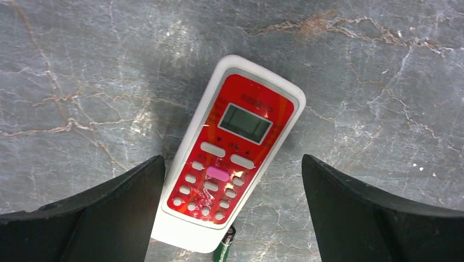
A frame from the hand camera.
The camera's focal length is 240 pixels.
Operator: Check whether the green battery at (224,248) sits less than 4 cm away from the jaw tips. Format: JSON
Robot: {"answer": false}
